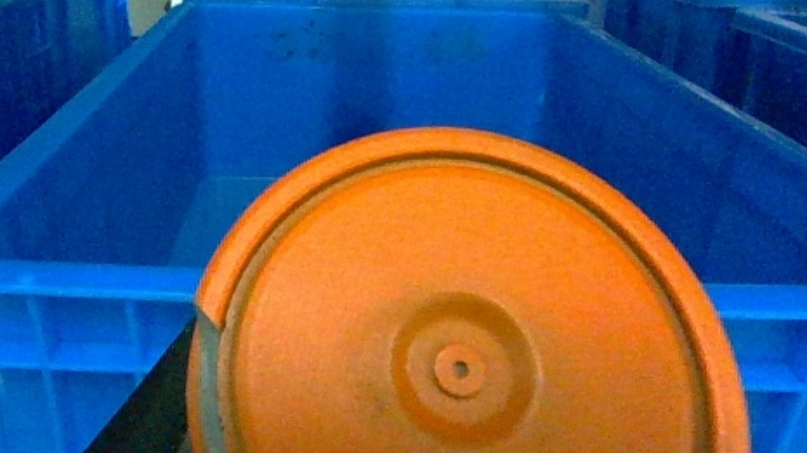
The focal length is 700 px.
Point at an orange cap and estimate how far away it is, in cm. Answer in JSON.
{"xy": [459, 354], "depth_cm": 6.1}
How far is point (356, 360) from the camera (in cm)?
6.2
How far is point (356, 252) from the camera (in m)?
0.063
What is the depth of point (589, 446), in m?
0.061
